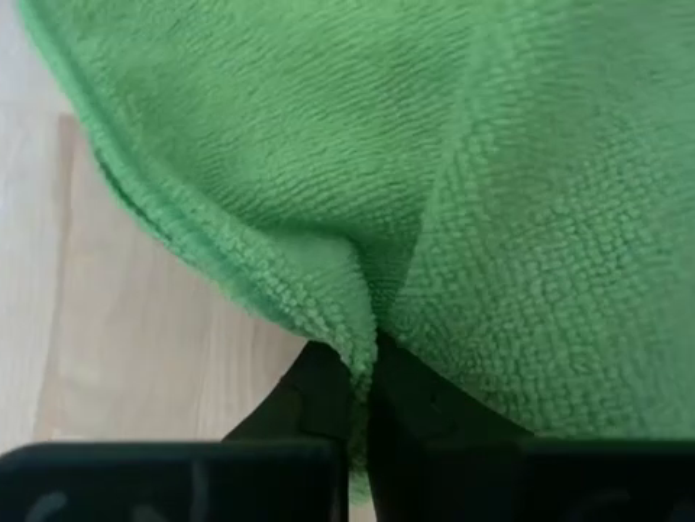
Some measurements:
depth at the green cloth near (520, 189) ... 10 cm
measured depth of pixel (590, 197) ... 10 cm
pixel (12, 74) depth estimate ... 12 cm
